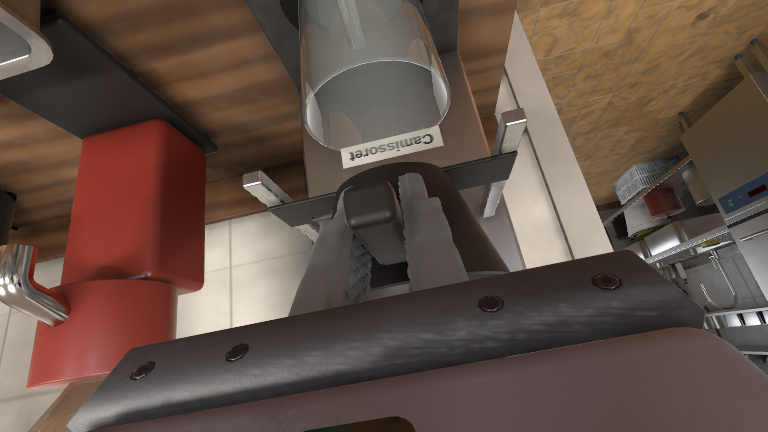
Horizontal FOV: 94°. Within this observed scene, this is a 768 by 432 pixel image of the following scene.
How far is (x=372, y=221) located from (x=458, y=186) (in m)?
0.155

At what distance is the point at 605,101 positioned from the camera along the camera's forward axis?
226.5 centimetres

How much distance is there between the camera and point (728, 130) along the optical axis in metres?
2.151

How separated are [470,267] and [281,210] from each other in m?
0.135

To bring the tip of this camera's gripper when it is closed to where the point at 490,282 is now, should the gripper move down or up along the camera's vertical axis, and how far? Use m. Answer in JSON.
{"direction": "down", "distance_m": 0.021}

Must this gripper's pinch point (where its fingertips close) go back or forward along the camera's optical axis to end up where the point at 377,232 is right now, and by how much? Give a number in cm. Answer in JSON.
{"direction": "back", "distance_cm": 6.1}

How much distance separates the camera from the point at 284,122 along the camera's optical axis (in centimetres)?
55.9

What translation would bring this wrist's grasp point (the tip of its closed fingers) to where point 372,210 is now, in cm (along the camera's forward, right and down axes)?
(-6.9, -0.5, 0.6)

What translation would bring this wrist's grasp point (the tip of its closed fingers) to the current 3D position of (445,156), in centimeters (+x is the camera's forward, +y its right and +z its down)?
(19.2, 6.3, -5.5)

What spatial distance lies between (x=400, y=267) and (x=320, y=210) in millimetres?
103

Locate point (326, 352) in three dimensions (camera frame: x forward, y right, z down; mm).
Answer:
(66, -10, 25)

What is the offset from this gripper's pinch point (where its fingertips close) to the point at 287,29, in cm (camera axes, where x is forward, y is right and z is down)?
(17.7, -9.7, -17.9)

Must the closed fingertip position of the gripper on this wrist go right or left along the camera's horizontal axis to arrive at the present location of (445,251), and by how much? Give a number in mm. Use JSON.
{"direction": "right", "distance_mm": 17}

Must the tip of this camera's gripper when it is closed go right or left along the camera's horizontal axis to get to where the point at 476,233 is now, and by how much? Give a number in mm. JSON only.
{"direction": "right", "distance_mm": 51}

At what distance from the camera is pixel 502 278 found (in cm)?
7.3

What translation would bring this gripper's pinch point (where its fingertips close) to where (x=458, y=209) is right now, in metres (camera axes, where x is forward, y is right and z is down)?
(0.023, 0.042, 0.004)

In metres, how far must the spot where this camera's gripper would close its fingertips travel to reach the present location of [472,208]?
0.189

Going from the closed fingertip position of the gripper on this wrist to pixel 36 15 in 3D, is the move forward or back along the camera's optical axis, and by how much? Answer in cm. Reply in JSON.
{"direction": "forward", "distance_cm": 9.2}

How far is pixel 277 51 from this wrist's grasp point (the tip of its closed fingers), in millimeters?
285

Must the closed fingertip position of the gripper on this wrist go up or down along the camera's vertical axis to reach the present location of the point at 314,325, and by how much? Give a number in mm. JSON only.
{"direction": "down", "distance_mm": 30}
